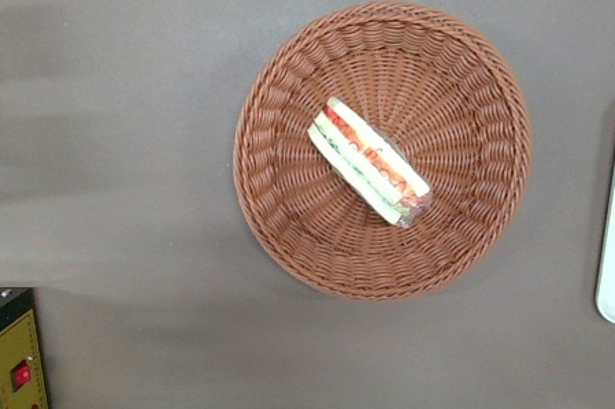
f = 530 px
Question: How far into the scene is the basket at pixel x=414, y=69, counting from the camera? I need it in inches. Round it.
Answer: Approx. 21 inches

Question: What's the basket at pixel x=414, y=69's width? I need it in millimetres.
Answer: Approx. 290 millimetres

